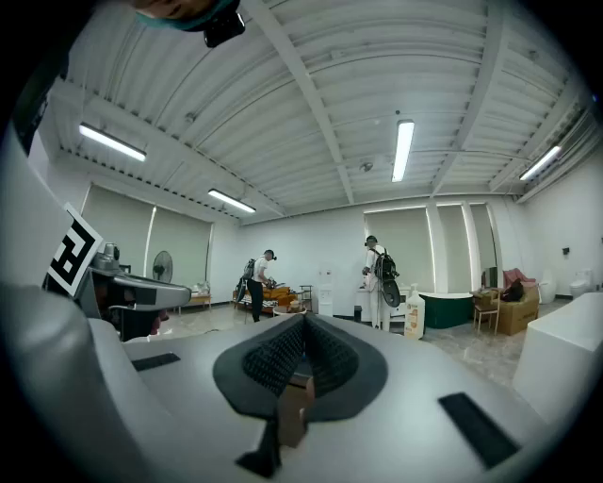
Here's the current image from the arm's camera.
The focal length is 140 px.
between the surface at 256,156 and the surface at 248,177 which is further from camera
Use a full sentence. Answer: From the camera's viewpoint, the farther of the surface at 256,156 and the surface at 248,177 is the surface at 248,177.
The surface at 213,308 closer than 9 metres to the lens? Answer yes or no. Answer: yes
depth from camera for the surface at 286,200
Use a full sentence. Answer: The distance between the lens and the surface at 286,200 is 3.65 metres.
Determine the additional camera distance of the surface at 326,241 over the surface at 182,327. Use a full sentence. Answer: The offset in depth of the surface at 326,241 relative to the surface at 182,327 is 1.63 metres.
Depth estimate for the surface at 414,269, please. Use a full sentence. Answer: Measured from the camera, the surface at 414,269 is 2.83 metres away.
